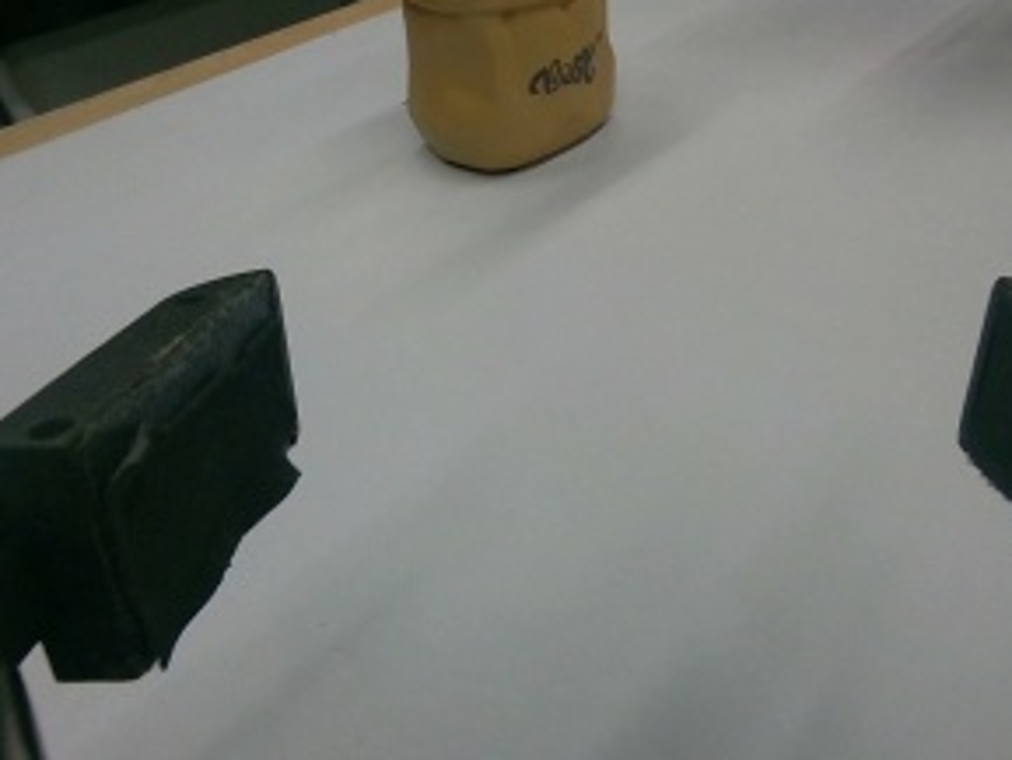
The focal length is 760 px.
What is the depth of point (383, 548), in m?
0.169
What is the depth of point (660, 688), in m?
0.140
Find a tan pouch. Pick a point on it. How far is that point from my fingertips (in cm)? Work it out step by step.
Where the fingertips would meet: at (641, 353), depth ≈ 11.2 cm
Tan pouch: at (506, 29), depth ≈ 26.1 cm
Ahead = object depth − fingertip depth = 26.1 − 11.2 = 14.9 cm
Right of the fingertips ≈ -3.3 cm
Down from the fingertips ≈ -10.9 cm
Distance = √(ahead² + right² + down²) = √(14.9² + (-3.3)² + (-10.9)²) = 18.8 cm
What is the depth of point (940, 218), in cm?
25.0
